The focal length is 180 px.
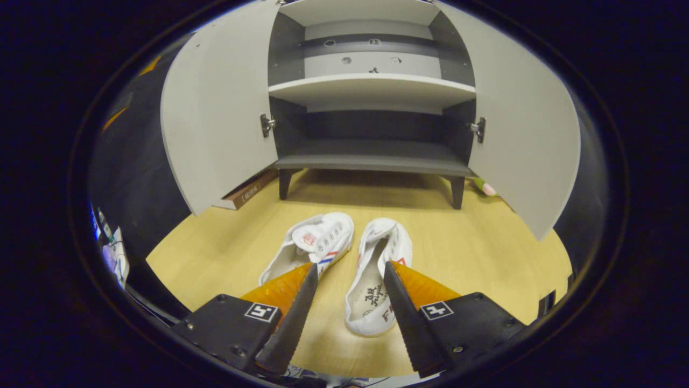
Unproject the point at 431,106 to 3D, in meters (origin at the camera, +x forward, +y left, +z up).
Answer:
(0.420, -0.267, 0.324)

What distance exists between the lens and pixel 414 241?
29.6 cm

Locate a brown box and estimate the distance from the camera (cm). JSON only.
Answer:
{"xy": [245, 191], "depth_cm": 44.4}

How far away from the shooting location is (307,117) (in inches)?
21.15

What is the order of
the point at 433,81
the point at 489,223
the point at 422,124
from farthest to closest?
1. the point at 422,124
2. the point at 489,223
3. the point at 433,81

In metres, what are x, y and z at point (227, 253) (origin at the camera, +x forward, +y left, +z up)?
(0.281, 0.247, -0.130)

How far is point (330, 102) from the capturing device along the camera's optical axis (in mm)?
463

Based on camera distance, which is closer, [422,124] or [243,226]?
[243,226]

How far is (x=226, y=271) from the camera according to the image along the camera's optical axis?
24.0cm

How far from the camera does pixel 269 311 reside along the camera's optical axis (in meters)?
0.063

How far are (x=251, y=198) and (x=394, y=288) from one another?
0.496m

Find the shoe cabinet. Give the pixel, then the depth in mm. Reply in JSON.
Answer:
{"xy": [371, 156], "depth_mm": 366}

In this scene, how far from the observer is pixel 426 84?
0.769 feet

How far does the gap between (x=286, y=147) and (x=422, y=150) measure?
0.356 m

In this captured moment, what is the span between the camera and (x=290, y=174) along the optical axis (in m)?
0.415

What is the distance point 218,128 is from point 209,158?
0.058 metres

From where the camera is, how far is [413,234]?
1.030 ft

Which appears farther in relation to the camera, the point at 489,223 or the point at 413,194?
the point at 413,194

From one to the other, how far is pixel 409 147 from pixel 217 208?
60.5 cm
